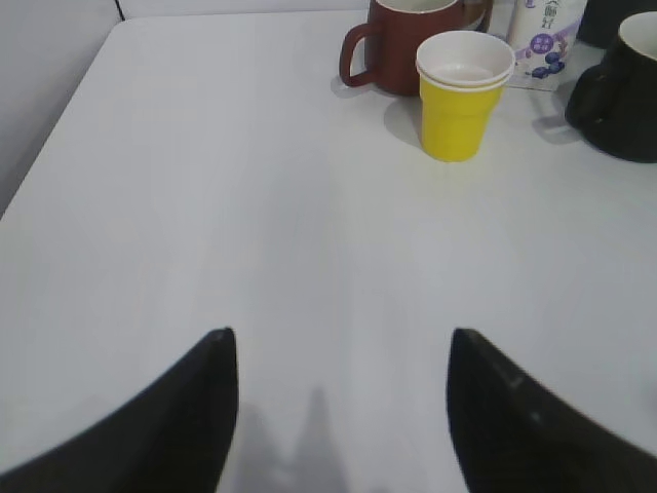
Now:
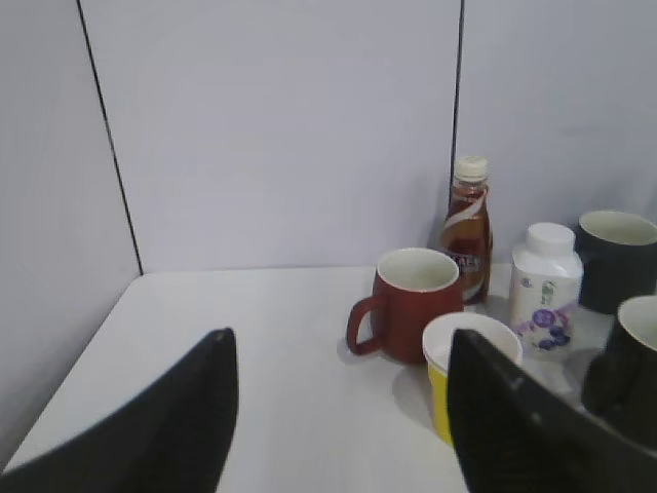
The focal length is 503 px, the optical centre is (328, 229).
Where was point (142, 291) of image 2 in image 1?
[124, 35]
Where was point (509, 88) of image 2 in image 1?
out of view
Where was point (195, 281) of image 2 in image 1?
[179, 25]
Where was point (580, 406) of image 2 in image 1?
[564, 125]
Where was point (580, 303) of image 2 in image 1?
[581, 37]
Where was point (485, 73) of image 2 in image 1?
out of view
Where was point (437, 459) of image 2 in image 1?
[423, 171]
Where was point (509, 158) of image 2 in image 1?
out of view
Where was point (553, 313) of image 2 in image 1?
[552, 38]
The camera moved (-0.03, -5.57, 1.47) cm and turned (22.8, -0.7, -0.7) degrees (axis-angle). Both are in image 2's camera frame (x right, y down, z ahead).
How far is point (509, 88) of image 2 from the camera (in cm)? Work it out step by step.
Same point in image 1: out of view, so can't triangulate
Depth ≈ 55.5 cm
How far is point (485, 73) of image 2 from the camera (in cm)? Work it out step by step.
Same point in image 1: out of view, so can't triangulate
Depth ≈ 54.8 cm
